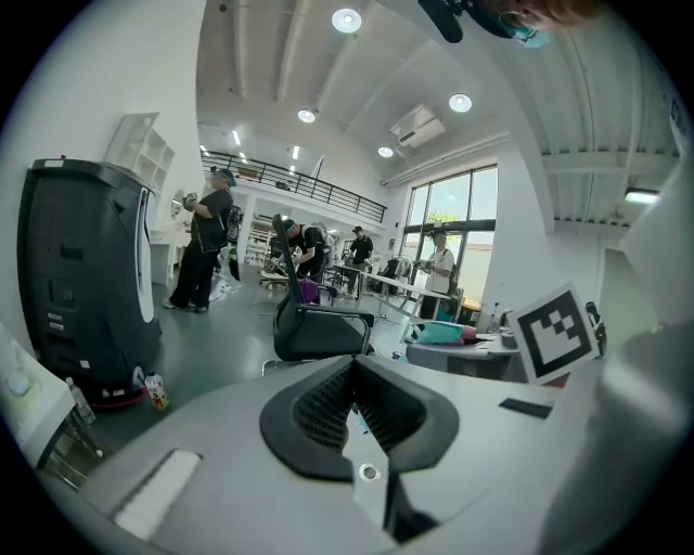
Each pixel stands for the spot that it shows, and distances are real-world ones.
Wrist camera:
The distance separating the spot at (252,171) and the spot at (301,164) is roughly 174 cm.
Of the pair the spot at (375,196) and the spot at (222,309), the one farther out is the spot at (375,196).
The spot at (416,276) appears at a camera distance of 497 cm.
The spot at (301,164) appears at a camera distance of 503 cm.
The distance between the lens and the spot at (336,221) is 573 cm.
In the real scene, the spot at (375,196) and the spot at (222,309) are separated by 630 cm, point to point.
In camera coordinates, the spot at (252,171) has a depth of 448 cm.
